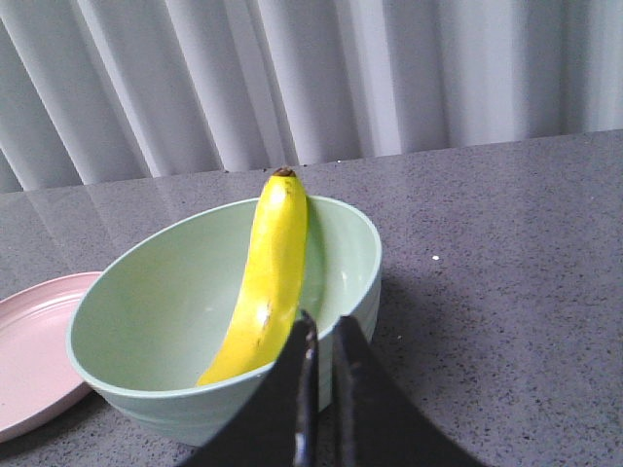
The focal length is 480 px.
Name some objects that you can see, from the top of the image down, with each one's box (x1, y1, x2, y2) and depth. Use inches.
yellow banana: [197, 167, 308, 385]; 12.9 in
light green bowl: [67, 197, 382, 446]; 13.5 in
pink plate: [0, 272, 100, 443]; 15.6 in

